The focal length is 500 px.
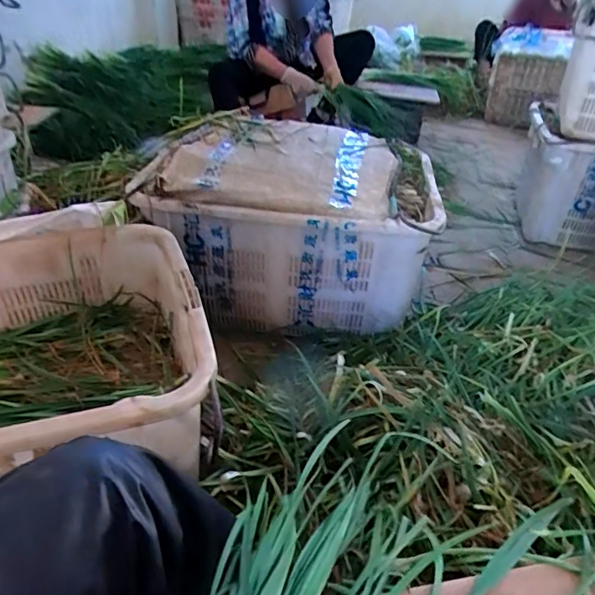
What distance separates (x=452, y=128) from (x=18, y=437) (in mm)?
2460

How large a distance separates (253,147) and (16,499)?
0.93m

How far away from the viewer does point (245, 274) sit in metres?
1.10

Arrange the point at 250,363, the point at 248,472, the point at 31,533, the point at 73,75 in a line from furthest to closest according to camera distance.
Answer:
the point at 73,75 > the point at 250,363 > the point at 248,472 > the point at 31,533

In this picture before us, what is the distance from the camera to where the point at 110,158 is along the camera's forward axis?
4.974 feet

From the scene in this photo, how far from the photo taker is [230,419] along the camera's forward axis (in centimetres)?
86.5

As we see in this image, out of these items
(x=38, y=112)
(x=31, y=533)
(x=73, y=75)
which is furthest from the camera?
(x=73, y=75)

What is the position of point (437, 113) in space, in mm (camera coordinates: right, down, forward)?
(715, -937, 2545)

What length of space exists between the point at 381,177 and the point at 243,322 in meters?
0.46

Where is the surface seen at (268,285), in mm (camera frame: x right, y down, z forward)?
(-64, -27, 1112)

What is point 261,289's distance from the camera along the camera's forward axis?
1120mm

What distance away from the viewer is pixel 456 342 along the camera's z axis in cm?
98.1

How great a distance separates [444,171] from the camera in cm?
206.0

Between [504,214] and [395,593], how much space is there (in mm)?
1617

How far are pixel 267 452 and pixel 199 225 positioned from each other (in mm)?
496

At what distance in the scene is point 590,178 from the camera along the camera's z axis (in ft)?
4.71

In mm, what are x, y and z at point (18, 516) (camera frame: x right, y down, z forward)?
(-197, 155, 353)

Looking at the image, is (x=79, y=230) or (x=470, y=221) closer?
(x=79, y=230)

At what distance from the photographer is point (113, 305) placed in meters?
0.97

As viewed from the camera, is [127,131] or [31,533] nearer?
[31,533]

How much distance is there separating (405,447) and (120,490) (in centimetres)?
47.3

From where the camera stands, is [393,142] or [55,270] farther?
[393,142]

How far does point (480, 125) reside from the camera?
2.53 m
